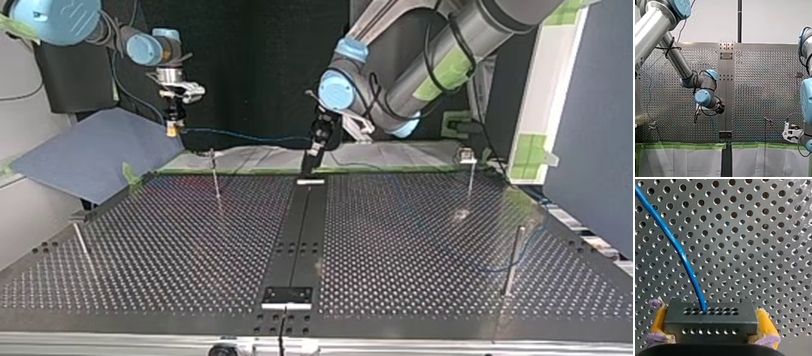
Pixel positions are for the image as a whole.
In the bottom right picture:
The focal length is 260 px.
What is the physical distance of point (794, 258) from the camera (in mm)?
374

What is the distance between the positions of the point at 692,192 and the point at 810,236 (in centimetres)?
16.9

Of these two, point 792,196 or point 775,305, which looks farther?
point 775,305

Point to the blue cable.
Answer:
(670, 235)

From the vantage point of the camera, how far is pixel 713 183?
0.33 m

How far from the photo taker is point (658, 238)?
1.159ft

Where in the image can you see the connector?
[710,324]

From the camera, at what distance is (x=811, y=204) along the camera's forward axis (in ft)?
1.12

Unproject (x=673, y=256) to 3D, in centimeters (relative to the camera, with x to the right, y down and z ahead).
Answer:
(-7.1, -1.5, 36.7)

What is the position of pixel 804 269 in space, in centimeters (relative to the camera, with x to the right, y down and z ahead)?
(11.6, 0.3, 38.3)

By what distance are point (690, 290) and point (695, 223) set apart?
0.10 metres

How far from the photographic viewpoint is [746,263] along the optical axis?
1.227 ft

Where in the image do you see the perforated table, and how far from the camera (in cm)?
(804, 253), 37.1 cm

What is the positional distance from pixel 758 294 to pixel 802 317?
85 millimetres

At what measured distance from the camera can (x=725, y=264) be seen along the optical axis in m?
0.37

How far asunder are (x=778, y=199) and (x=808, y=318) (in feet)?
0.65

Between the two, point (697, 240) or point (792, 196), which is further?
point (697, 240)

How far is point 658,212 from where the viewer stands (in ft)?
1.10

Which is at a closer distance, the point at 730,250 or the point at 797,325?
the point at 730,250

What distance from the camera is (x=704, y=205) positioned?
334 millimetres
